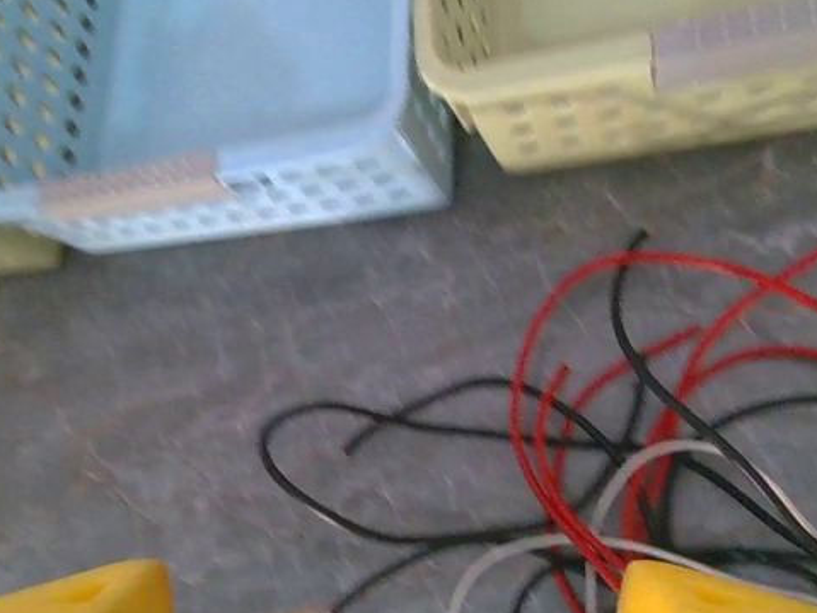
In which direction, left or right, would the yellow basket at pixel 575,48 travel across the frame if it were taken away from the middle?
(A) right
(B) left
(A) right
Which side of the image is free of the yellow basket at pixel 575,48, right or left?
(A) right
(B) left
(B) left
